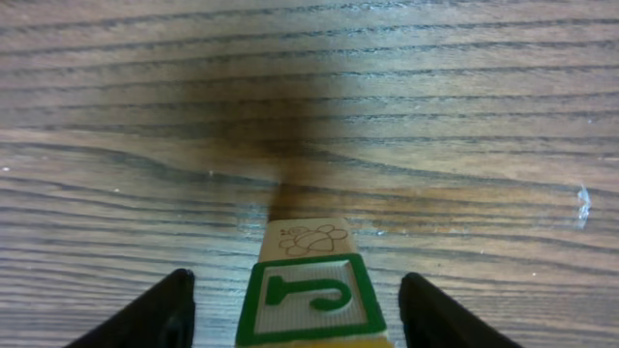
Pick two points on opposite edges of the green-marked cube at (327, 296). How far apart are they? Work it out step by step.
True span ≈ 3.0 cm
Edge pixels: (243, 304), (374, 293)
Span in the image = √((374 − 243)² + (304 − 293)²) = 131 px
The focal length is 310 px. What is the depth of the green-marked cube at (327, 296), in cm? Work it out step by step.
Distance = focal length × true span / span in the image = 310 × 3.0 / 131 = 7.1 cm
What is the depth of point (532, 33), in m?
0.101
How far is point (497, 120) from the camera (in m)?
0.108
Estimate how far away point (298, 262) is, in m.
0.086
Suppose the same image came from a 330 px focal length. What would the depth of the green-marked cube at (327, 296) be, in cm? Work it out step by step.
Distance = focal length × true span / span in the image = 330 × 3.0 / 131 = 7.6 cm
